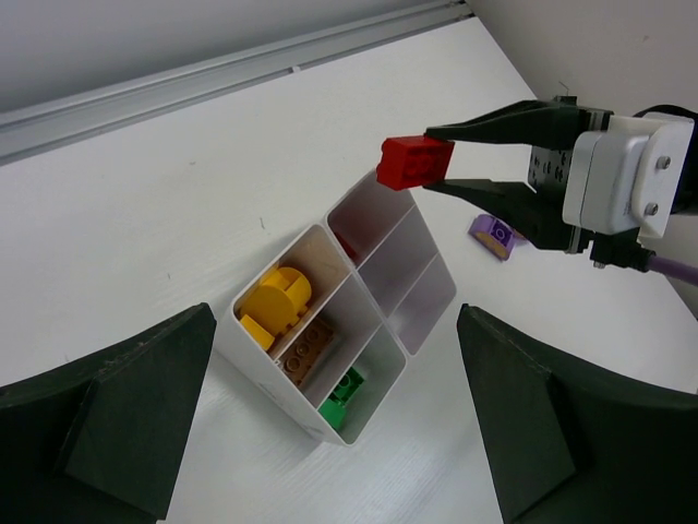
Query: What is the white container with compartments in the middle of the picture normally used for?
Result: Sorting and storing small items.
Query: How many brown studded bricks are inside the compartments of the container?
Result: There is one brown studded brick inside the compartments.
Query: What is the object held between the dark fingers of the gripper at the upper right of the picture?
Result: It is a red toy building brick.
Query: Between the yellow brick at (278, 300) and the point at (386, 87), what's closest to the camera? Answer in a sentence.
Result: The yellow brick at (278, 300) sits closer.
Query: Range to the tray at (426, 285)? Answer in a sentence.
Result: It's 43.7 cm away.
